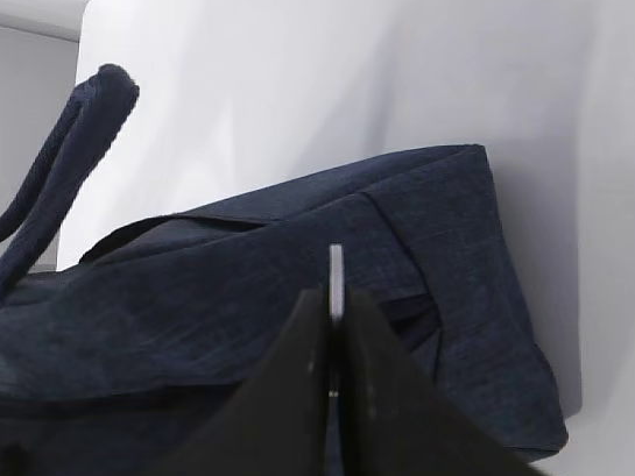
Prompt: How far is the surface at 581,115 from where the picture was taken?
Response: 24.0 cm, roughly.

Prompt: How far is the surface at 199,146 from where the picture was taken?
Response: 52.8 cm, roughly.

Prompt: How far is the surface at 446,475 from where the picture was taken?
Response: 6.1 cm, roughly.

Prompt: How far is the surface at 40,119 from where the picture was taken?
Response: 100.1 cm, roughly.

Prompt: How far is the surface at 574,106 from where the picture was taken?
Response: 24.2 cm, roughly.

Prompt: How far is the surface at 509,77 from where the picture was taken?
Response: 26.8 cm, roughly.

